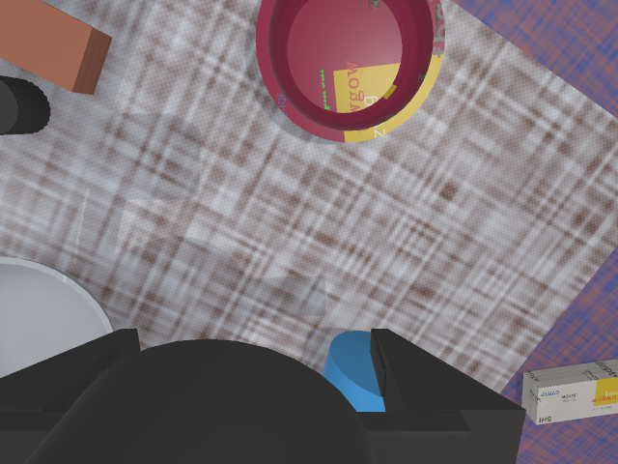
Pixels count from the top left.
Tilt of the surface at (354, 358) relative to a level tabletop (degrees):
90
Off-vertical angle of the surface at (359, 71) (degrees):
90
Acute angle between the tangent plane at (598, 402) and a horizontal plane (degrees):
0
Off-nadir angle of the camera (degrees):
17
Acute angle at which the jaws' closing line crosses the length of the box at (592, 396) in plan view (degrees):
6
